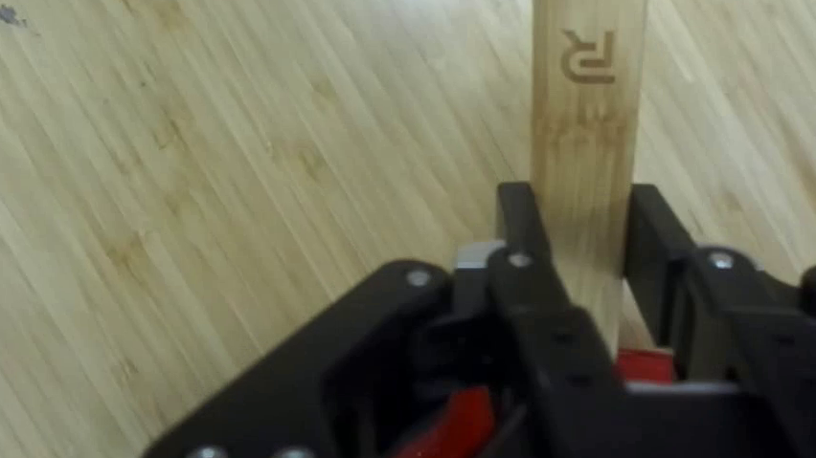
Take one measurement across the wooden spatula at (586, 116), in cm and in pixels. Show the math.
Actual size ≈ 2.3 cm
Opposite edges: (532, 113), (637, 120)
Size in the image = sqrt((637 - 532)^2 + (120 - 113)^2) = 105 px
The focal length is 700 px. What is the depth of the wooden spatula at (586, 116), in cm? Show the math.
Depth = focal length * actual size / size in the image = 700 * 2.3 / 105 = 15.3 cm
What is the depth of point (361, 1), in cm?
24.8
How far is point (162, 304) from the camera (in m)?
0.248
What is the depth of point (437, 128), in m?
0.249
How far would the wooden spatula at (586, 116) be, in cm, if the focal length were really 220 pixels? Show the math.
Depth = focal length * actual size / size in the image = 220 * 2.3 / 105 = 4.8 cm
